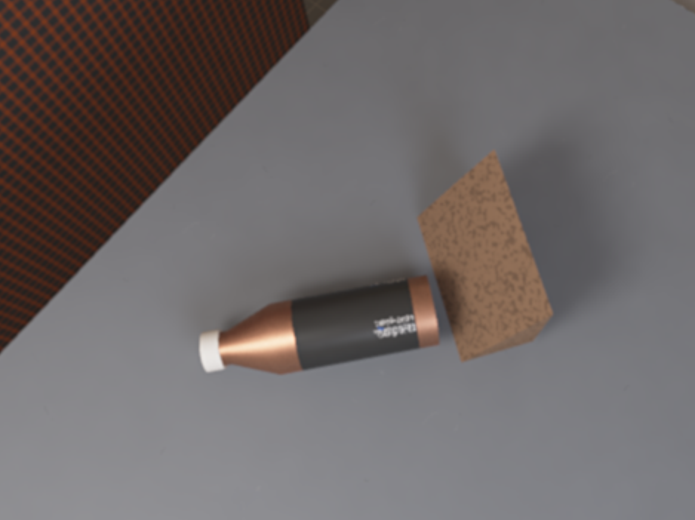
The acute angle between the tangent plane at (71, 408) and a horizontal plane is 0°.
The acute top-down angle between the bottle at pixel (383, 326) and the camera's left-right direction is 9°.
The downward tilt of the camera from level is 73°.
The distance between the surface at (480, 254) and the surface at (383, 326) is 3.6 inches.
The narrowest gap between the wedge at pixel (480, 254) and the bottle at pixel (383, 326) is 0.4 inches.
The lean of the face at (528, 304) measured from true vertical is 31°.
